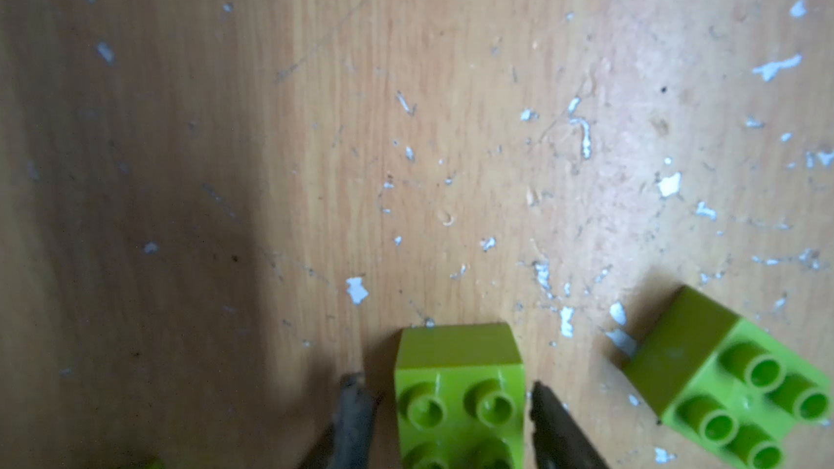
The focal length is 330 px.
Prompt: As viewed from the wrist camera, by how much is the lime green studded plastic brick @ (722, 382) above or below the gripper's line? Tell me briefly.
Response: Looks like 0.6 in up.

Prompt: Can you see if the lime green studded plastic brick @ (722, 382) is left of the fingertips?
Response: No.

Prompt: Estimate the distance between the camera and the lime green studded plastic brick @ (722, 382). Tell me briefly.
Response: Depth: 3.2 in.

